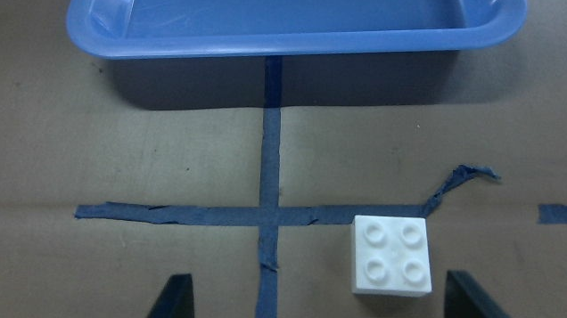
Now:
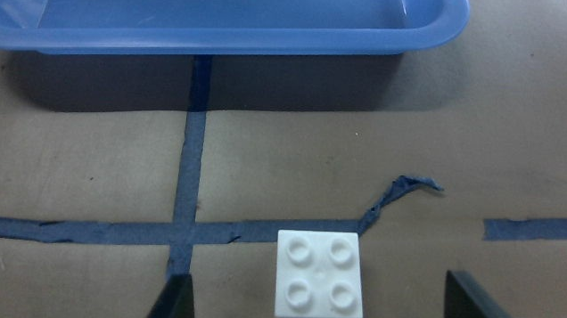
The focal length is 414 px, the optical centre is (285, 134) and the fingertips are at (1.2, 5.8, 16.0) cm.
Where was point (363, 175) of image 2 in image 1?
[425, 164]
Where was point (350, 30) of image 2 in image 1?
[412, 31]
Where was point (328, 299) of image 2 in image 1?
[402, 274]
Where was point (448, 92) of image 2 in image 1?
[505, 84]
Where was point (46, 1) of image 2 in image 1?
[130, 11]
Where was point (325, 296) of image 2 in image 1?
[399, 271]
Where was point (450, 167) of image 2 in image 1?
[507, 156]
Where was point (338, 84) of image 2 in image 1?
[399, 79]
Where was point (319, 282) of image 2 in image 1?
[393, 260]
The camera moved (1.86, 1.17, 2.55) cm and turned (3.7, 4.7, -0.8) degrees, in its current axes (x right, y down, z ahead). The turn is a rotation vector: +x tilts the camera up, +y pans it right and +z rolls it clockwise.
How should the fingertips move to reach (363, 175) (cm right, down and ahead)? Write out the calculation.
In image 1: (425, 164)
Lens distortion: small
Without the rotation = (425, 164) rotated by (-3.7, -4.7, 0.8) degrees = (388, 192)
Disparity in x = 388 - 363 = 25 px
Pixels from centre = 388 - 285 = 103 px
Depth = (focal length * move right - pixels from centre * move ahead) / disparity = (414 * 1.86 - 103 * 2.55) / 25 = (770.04 - 262.65) / 25 = 507.39 / 25 = 20.3 cm
Right of the camera = (x - centre x) * depth / focal length = (363 - 285) * 20.3 / 414 = 3.8 cm
Down from the camera = (y - centre y) * depth / focal length = (175 - 134) * 20.3 / 414 = 2.0 cm
From the fingertips = (right, down, depth) - fingertips = (3.8, 2.0, 20.3) - (1.2, 5.8, 16.0) = (2.6, -3.8, 4.3) cm
Between the fingers? no
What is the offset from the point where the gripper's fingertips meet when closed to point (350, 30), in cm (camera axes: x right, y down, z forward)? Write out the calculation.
In image 1: (412, 31)
Lens distortion: small
Without the rotation = (412, 31) rotated by (-3.7, -4.7, 0.8) degrees = (375, 62)
Disparity in y = 62 - 30 = 32 px
Pixels from centre = 62 - 134 = -72 px
Depth = (focal length * move down - pixels from centre * move ahead) / disparity = (414 * 1.17 - (-72) * 2.55) / 32 = (484.38 - (-183.6)) / 32 = 667.98 / 32 = 20.9 cm
Right of the camera = (x - centre x) * depth / focal length = (350 - 285) * 20.9 / 414 = 3.3 cm
Down from the camera = (y - centre y) * depth / focal length = (30 - 134) * 20.9 / 414 = -5.3 cm
From the fingertips = (right, down, depth) - fingertips = (3.3, -5.3, 20.9) - (1.2, 5.8, 16.0) = (2.1, -11.1, 4.9) cm
Between the fingers? no
